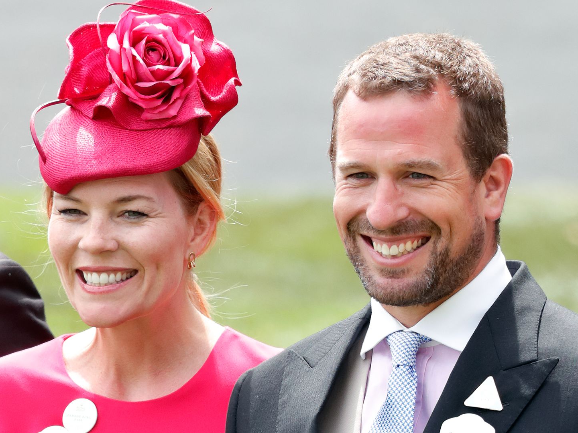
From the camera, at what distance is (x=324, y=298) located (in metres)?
16.8

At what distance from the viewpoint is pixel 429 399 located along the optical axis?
606 centimetres

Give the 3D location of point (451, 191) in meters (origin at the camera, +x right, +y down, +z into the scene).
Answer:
(0.46, -0.07, 6.00)

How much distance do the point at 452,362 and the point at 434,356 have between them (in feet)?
0.27

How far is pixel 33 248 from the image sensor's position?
681 inches

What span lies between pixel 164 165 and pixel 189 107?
9.9 inches

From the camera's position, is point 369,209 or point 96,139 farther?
point 96,139

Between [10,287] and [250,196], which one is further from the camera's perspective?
[250,196]

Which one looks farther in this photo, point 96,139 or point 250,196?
point 250,196

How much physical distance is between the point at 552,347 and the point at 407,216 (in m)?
0.56

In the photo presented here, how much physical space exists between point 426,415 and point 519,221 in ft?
39.6

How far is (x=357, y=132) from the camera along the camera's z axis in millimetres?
6084

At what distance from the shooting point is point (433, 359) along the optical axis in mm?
6200

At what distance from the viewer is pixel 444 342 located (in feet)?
20.1

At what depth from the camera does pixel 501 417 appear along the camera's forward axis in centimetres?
567

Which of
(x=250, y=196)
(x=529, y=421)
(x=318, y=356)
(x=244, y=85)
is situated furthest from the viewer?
(x=244, y=85)

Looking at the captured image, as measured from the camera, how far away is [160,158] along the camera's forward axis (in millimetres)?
7078

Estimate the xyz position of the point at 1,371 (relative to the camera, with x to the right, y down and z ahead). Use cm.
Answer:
(-101, 55, 743)

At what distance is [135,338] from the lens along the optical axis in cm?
759

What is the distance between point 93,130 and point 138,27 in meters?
0.39

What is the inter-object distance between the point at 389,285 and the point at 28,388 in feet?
5.98

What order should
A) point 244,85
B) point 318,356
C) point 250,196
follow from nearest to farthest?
point 318,356 → point 250,196 → point 244,85

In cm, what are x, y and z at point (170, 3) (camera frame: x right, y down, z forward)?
(-42, -76, 750)
